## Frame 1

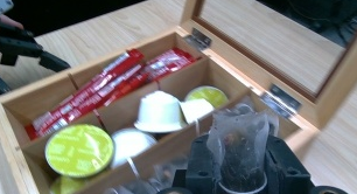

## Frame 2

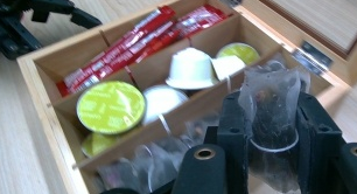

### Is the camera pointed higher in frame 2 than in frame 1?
No

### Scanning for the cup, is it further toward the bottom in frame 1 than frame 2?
Yes

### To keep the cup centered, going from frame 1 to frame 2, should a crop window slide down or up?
Up

